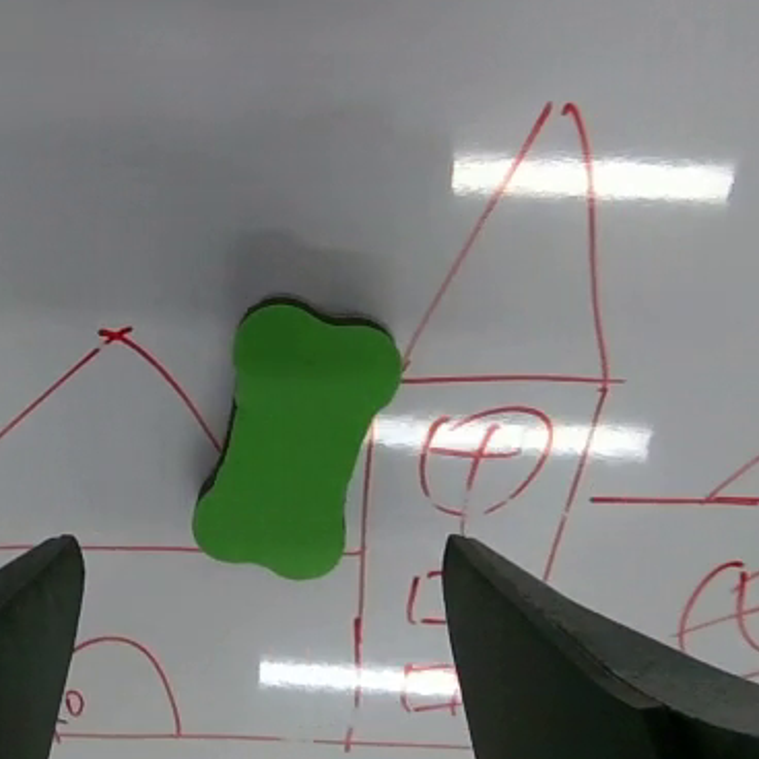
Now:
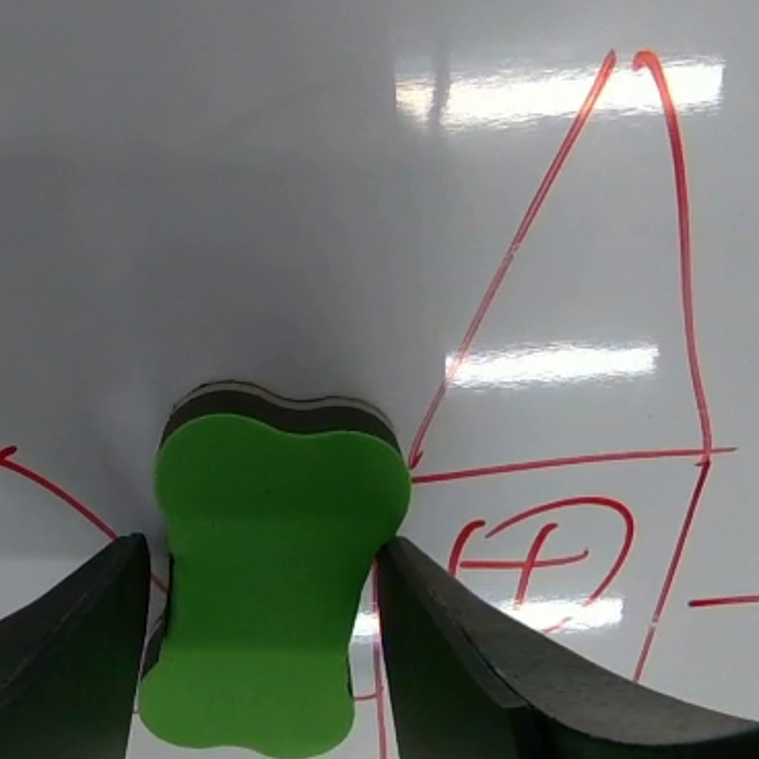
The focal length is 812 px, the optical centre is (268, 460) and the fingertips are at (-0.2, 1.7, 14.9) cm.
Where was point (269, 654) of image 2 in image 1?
[287, 486]
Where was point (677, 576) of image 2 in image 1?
[583, 476]
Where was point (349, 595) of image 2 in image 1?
[351, 450]
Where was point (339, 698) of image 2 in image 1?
[333, 532]
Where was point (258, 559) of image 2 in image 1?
[290, 414]
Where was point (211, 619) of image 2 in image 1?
[254, 458]
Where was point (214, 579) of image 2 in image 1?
[261, 424]
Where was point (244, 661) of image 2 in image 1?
[270, 489]
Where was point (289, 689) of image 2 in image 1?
[298, 516]
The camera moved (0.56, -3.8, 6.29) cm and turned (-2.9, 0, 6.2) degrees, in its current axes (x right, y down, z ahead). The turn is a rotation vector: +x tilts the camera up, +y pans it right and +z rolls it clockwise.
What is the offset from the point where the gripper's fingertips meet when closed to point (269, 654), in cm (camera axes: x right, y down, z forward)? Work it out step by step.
Same point in image 1: (287, 486)
Lens distortion: small
Without the rotation = (287, 486) rotated by (2.9, 0, -6.2) degrees = (287, 443)
Disparity in y = 443 − 654 = -211 px
Pixels from centre = 443 − 460 = -17 px
Depth = (focal length × move down − pixels from centre × move ahead) ÷ disparity = (812 × (-3.8) − (-17) × 6.29) ÷ (-211) = (-3085.6 − (-106.93)) ÷ (-211) = -2978.67 ÷ (-211) = 14.1 cm
Right of the camera = (x − centre x) × depth ÷ focal length = (269 − 268) × 14.1 ÷ 812 = 0.0 cm
Down from the camera = (y − centre y) × depth ÷ focal length = (654 − 460) × 14.1 ÷ 812 = 3.4 cm
Offset = (right, down, depth) − fingertips = (0.0, 3.4, 14.1) − (-0.2, 1.7, 14.9) = (0.2, 1.7, -0.8) cm
Between the fingers? yes
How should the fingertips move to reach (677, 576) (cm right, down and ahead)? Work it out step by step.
Same point in image 1: (583, 476)
Lens distortion: small
Without the rotation = (583, 476) rotated by (2.9, 0, -6.2) degrees = (581, 401)
Disparity in y = 401 − 576 = -175 px
Pixels from centre = 401 − 460 = -59 px
Depth = (focal length × move down − pixels from centre × move ahead) ÷ disparity = (812 × (-3.8) − (-59) × 6.29) ÷ (-175) = (-3085.6 − (-371.11)) ÷ (-175) = -2714.49 ÷ (-175) = 15.5 cm
Right of the camera = (x − centre x) × depth ÷ focal length = (677 − 268) × 15.5 ÷ 812 = 7.8 cm
Down from the camera = (y − centre y) × depth ÷ focal length = (576 − 460) × 15.5 ÷ 812 = 2.2 cm
Offset = (right, down, depth) − fingertips = (7.8, 2.2, 15.5) − (-0.2, 1.7, 14.9) = (8.0, 0.5, 0.6) cm
Between the fingers? no
